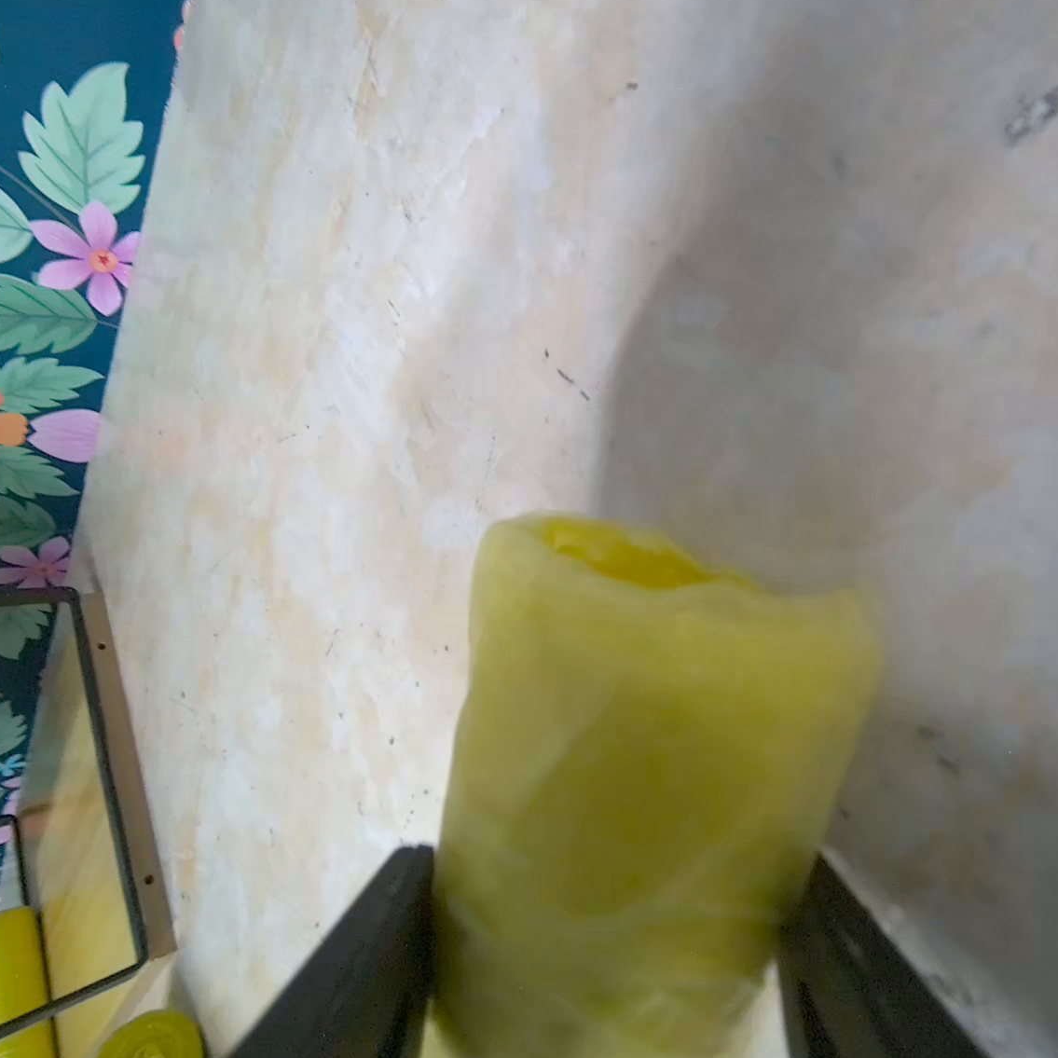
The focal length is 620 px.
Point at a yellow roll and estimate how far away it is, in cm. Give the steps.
Position in the image: (627, 1006)
Edges: (449, 795), (816, 844)
Span in pixels = √((816 − 449)² + (844 − 795)²) = 370 px
Physical span ≈ 4.9 cm
Distance from the camera = focal length × physical span ÷ span in pixels = 620 × 4.9 ÷ 370 = 8.2 cm
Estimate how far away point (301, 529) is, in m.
0.219
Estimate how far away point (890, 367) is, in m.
0.095
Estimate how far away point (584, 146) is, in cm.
13.5
